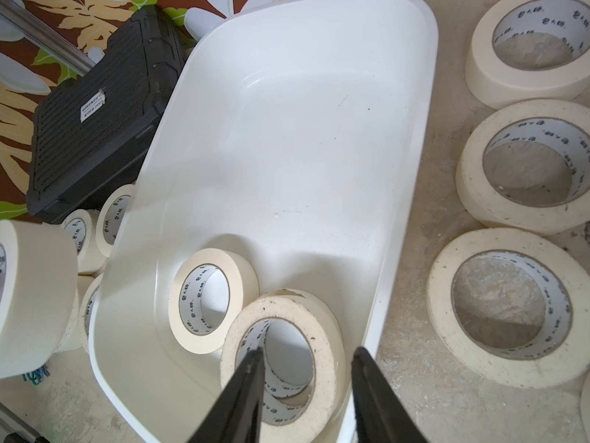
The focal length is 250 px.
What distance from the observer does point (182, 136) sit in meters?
0.365

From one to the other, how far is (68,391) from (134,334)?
0.232 meters

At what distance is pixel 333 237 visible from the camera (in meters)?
0.303

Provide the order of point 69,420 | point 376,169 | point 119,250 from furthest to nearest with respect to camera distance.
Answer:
point 69,420
point 119,250
point 376,169

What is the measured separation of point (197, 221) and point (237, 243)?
8.5cm

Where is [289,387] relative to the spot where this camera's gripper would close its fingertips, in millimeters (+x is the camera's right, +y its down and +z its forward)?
(-9, 118, 176)

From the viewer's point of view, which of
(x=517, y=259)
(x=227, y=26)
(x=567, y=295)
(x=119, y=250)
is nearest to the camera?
(x=567, y=295)

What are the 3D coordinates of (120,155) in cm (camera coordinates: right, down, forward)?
(-28.9, -10.3, 42.4)

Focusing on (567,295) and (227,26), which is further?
(227,26)

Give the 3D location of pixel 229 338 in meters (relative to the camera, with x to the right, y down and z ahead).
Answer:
(-0.064, 0.106, 0.245)

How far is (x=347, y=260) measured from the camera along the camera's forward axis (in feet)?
0.949

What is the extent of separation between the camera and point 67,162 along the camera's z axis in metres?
0.455

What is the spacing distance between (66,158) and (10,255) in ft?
1.199

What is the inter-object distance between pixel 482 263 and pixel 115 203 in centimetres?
54.1

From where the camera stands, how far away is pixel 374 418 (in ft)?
0.222

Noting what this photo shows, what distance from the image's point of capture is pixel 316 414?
198 mm

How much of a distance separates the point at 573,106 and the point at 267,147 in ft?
1.087

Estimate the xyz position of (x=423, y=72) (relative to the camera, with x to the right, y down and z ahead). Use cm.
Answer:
(11.3, -12.1, 21.2)

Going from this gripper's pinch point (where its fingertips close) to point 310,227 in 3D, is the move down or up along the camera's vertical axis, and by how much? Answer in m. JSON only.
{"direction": "up", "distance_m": 0.044}

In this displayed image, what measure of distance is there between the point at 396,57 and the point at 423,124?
0.139m

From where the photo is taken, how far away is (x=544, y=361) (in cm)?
17.9

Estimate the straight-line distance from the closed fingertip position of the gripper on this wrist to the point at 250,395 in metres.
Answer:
0.026

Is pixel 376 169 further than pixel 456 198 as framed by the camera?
Yes

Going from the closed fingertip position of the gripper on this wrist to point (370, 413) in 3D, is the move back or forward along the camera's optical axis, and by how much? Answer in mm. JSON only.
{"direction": "back", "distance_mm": 24}

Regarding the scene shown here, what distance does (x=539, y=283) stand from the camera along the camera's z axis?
213 mm

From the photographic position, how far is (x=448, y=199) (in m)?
0.263
